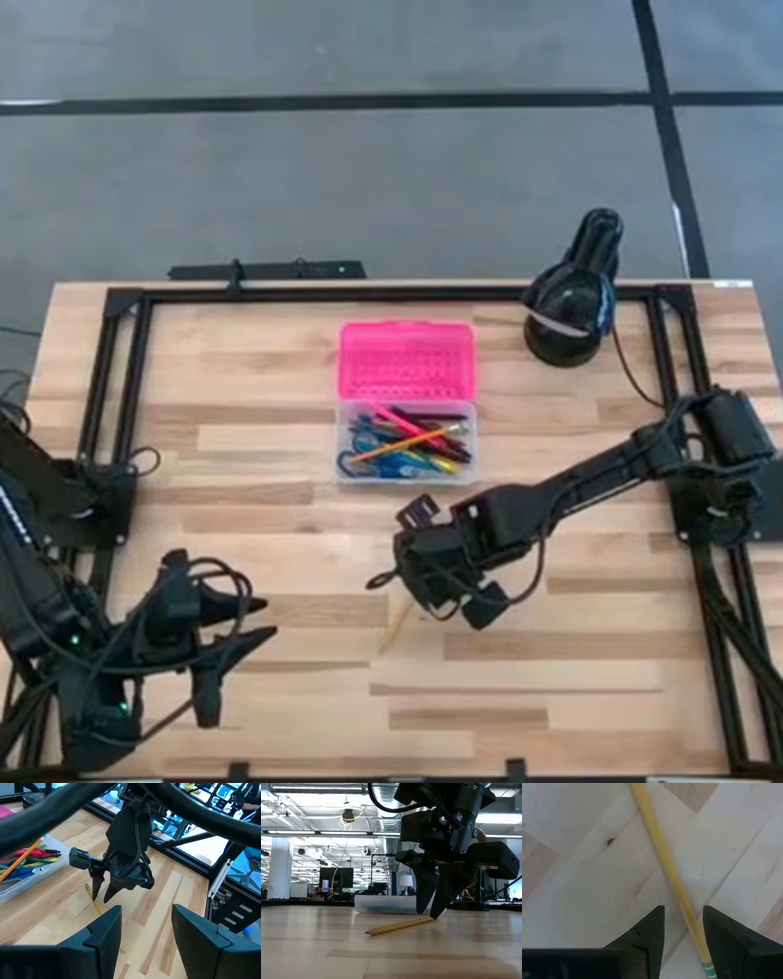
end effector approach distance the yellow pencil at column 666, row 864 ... 2 centimeters
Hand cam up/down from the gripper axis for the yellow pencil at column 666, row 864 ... Up
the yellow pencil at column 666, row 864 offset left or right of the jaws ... Left by 1 centimeter
